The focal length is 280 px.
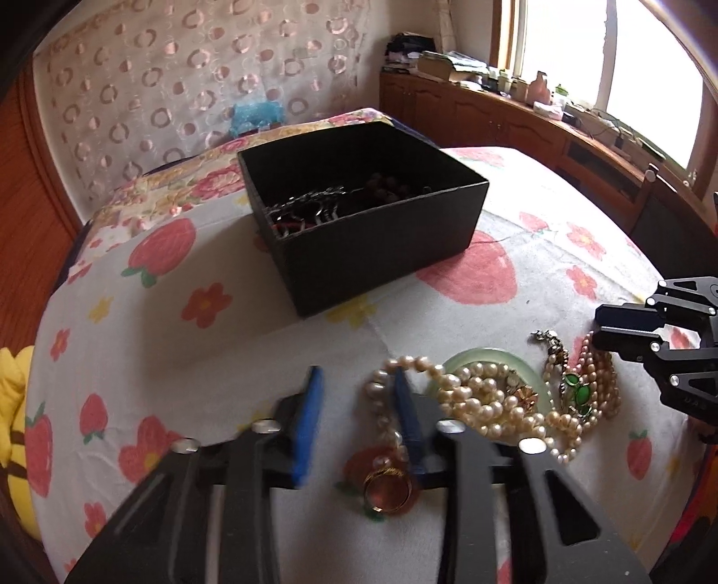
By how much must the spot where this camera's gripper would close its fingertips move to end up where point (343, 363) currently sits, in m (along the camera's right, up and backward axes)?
(-0.007, 0.006, -0.003)

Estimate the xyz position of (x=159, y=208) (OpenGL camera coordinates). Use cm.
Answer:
(-70.0, 34.1, -74.5)

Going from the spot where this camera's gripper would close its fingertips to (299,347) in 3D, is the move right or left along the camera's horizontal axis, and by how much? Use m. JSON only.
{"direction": "left", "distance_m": 0.030}

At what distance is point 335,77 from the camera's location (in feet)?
4.757

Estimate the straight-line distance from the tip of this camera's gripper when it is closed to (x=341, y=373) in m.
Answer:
0.008

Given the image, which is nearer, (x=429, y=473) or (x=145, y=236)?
(x=429, y=473)

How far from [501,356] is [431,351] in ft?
0.133

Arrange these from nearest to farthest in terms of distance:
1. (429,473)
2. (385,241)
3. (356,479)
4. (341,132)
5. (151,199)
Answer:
(429,473) → (356,479) → (385,241) → (341,132) → (151,199)

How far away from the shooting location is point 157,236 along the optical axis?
7.98 inches

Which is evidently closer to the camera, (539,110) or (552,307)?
(552,307)

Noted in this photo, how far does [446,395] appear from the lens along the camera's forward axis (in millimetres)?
115

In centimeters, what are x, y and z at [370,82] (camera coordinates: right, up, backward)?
(9.3, 168.4, -159.3)

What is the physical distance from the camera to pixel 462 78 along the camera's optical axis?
1119 millimetres

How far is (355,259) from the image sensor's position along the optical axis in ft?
0.438

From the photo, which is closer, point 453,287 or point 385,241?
point 385,241

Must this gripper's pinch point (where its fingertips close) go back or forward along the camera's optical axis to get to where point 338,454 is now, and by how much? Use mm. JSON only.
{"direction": "back", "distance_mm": 23}

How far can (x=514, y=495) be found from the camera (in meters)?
0.054

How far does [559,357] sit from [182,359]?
216mm

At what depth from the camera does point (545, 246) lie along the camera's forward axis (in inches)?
7.51

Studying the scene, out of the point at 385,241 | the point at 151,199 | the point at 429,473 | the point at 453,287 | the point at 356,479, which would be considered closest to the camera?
the point at 429,473

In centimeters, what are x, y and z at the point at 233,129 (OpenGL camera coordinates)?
(-84.0, 117.6, -143.6)

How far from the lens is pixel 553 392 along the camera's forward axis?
0.389ft

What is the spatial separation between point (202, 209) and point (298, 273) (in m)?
0.176

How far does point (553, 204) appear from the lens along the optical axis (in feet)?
0.773

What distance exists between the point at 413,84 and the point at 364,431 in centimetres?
201.1

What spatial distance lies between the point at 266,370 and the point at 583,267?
25.2 cm

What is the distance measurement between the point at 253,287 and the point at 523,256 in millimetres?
194
